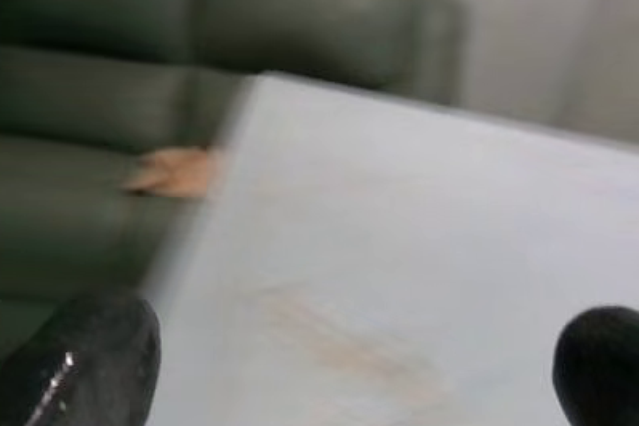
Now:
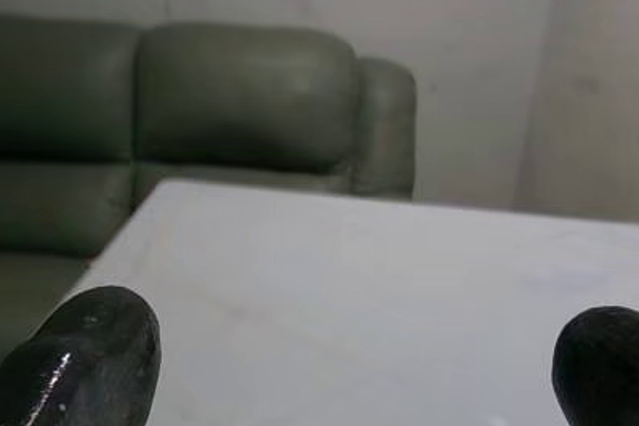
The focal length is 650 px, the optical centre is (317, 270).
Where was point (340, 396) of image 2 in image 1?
[476, 250]
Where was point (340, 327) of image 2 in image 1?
[457, 204]
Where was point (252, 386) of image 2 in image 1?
[405, 236]
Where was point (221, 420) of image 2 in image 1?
[392, 254]
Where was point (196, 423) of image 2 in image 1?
[373, 254]
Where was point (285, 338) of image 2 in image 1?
[417, 207]
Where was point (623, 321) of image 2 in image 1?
on the gripper
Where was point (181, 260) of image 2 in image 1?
[301, 142]
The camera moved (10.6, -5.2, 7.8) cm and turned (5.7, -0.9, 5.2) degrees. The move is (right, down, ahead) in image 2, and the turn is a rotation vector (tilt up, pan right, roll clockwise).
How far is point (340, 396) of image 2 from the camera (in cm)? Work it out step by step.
In image 1: (476, 250)
Lens distortion: small
Corrected for the turn = (476, 250) rotated by (-5.7, 0.9, -5.2) degrees = (487, 300)
Parallax in x = 487 − 340 = 147 px
Pixels from centre = 487 − 317 = 170 px
Depth = (focal length × move right − pixels from centre × move ahead) / parallax = (650 × 10.6 − 170 × 7.8) / 147 = (6890 − 1326) / 147 = 5564 / 147 = 37.9 cm
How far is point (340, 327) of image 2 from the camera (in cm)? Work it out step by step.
In image 1: (457, 204)
Lens distortion: small
Corrected for the turn = (457, 204) rotated by (-5.7, 0.9, -5.2) degrees = (463, 256)
Parallax in x = 463 − 340 = 123 px
Pixels from centre = 463 − 317 = 146 px
Depth = (focal length × move right − pixels from centre × move ahead) / parallax = (650 × 10.6 − 146 × 7.8) / 123 = (6890 − 1138.8) / 123 = 5751.2 / 123 = 46.8 cm
